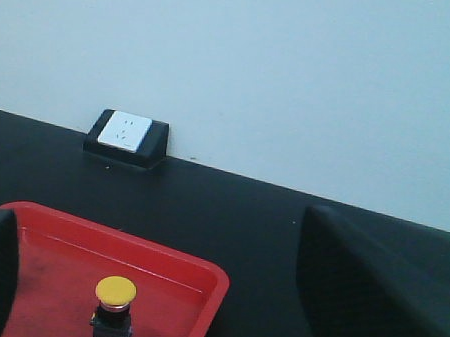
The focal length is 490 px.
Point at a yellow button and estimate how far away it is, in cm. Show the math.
Location: (115, 290)
Edge pixels: (95, 291), (136, 291)
Span in pixels = 136 − 95 = 41 px
Real span ≈ 3.9 cm
Depth = focal length × real span / span in pixels = 490 × 3.9 / 41 = 46.6 cm
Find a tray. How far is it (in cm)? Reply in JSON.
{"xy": [68, 251], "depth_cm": 65.9}
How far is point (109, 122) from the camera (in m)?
1.003
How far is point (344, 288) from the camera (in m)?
0.096
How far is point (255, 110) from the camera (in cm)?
91.9
